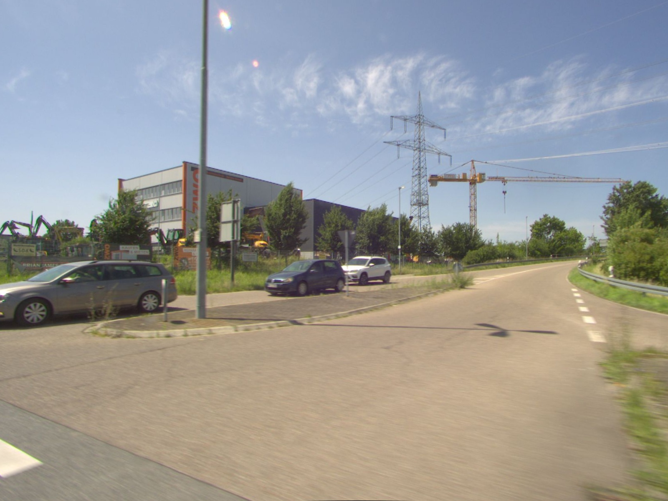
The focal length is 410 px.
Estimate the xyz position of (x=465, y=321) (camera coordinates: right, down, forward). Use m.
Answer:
(3.50, 1.81, 10.68)

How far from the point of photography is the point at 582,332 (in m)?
9.36

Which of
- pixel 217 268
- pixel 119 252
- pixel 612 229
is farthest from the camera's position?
pixel 612 229

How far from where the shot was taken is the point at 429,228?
63.3 m

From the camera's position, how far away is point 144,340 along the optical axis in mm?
7903

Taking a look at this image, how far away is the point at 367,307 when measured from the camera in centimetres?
1271

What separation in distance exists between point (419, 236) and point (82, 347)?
57840 millimetres

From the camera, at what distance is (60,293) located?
10.1 meters

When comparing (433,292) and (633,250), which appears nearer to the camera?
(433,292)

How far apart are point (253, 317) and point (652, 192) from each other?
63.6 m

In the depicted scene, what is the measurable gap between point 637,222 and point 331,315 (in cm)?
3264

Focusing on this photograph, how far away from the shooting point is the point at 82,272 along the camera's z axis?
11571 millimetres

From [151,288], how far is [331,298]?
19.6 feet

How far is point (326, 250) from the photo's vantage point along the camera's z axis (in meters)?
44.0

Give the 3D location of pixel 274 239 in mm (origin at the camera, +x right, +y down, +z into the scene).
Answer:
(-5537, -985, 39083)

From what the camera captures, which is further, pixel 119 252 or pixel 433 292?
pixel 119 252

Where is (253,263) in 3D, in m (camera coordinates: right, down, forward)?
(-7.73, 1.23, 40.08)

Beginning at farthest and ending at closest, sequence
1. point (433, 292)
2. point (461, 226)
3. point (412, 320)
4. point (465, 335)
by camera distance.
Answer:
point (461, 226), point (433, 292), point (412, 320), point (465, 335)

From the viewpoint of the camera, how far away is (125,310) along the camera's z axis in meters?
12.4

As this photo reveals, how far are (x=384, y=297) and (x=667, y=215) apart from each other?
191ft

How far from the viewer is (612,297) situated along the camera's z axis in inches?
672

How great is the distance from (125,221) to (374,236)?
97.1 feet

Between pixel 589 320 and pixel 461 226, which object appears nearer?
pixel 589 320
